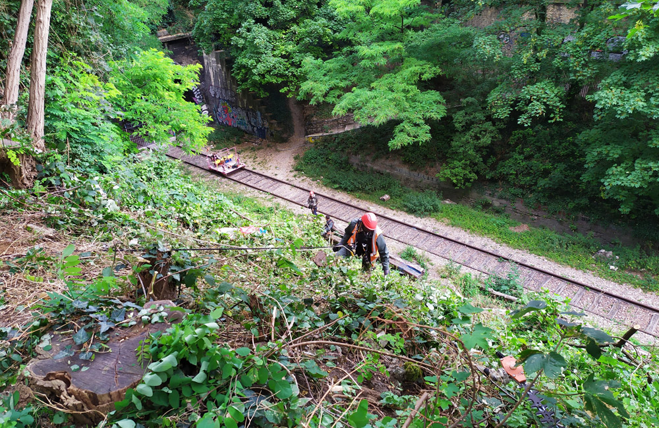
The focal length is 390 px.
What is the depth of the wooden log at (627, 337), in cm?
328.5
